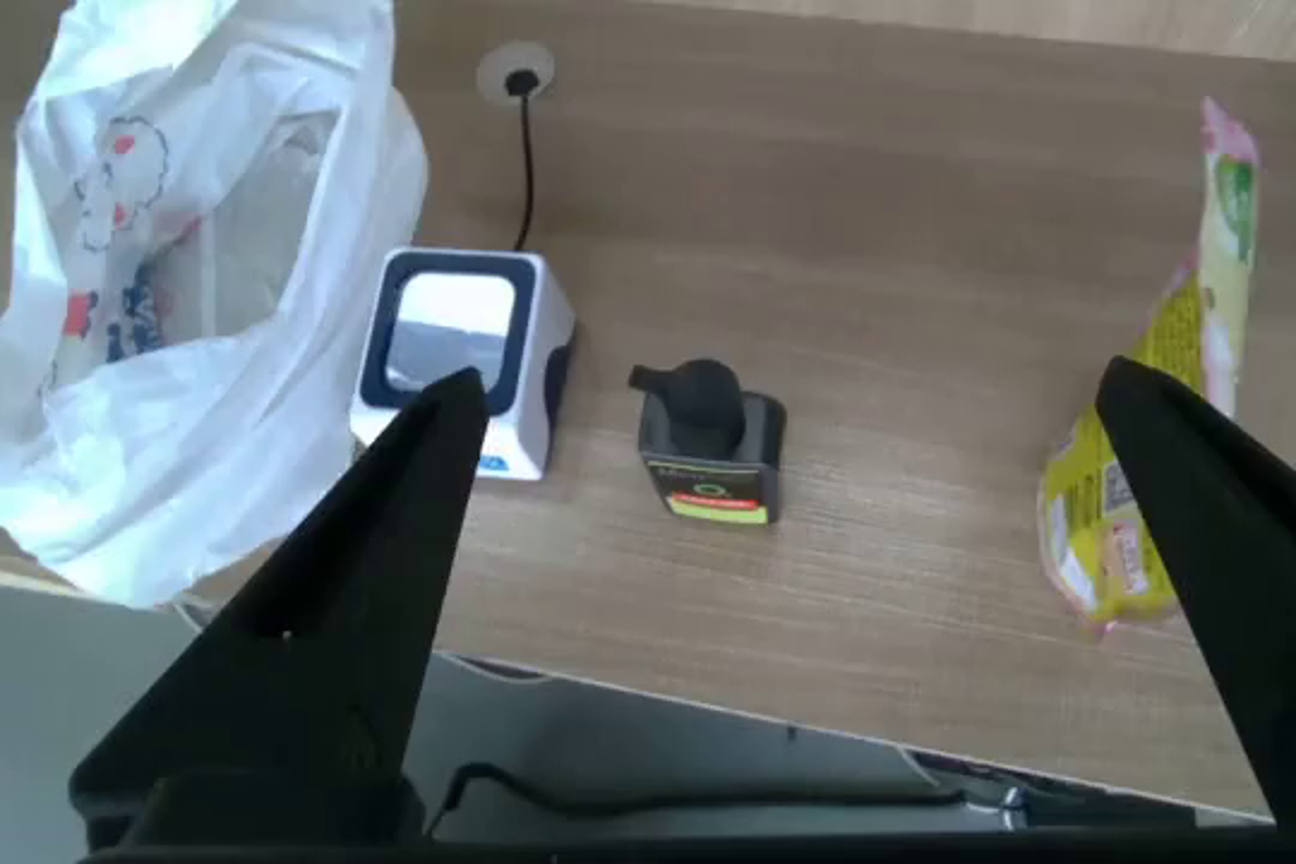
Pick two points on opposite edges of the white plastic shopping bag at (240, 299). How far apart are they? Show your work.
Physical span ≈ 21.4 cm
Endpoints: (13, 251), (367, 326)
Span in pixels = √((367 − 13)² + (326 − 251)²) = 362 px
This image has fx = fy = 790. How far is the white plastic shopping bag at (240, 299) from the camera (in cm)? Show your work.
Depth = focal length × physical span ÷ span in pixels = 790 × 21.4 ÷ 362 = 46.7 cm
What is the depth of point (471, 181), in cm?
54.3
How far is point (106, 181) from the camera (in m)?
0.463
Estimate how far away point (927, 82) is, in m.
0.539
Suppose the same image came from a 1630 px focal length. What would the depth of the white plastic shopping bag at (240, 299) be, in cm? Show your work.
Depth = focal length × physical span ÷ span in pixels = 1630 × 21.4 ÷ 362 = 96.4 cm
